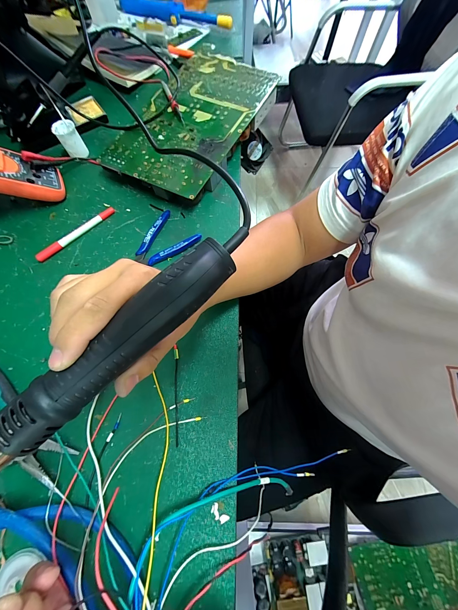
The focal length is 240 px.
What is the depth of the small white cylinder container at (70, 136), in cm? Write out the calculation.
Edges: (58, 120), (80, 158)
True size across the view ≈ 7.9 cm
Apparent size = √((80 − 58)² + (158 − 120)²) = 44 px
Depth = focal length × true size / apparent size = 240 × 7.9 / 44 = 43.1 cm
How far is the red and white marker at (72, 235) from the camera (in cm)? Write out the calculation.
Edges: (36, 260), (114, 209)
True size across the view ≈ 14.9 cm
Apparent size = √((114 − 36)² + (260 − 209)²) = 93 px
Depth = focal length × true size / apparent size = 240 × 14.9 / 93 = 38.5 cm
